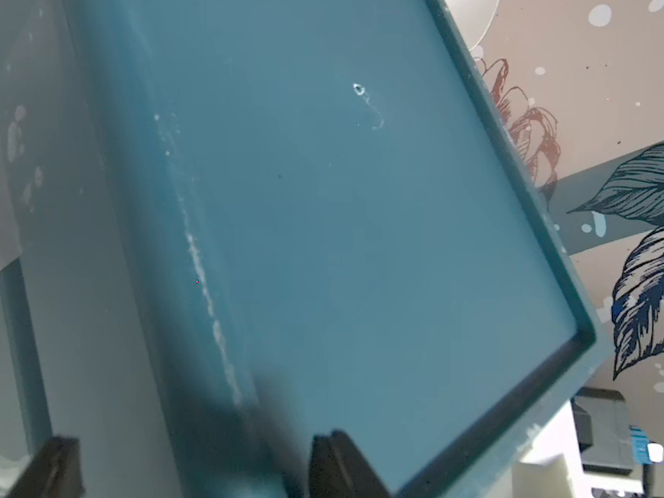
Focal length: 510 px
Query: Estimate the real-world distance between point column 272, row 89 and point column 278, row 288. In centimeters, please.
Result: 5.3 centimeters
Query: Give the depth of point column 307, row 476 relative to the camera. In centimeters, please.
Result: 10.9 centimeters
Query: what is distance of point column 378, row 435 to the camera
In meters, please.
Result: 0.127 meters
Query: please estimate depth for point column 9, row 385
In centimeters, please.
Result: 14.4 centimeters
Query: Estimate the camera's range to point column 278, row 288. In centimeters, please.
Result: 11.8 centimeters
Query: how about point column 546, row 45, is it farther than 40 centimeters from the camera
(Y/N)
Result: Y
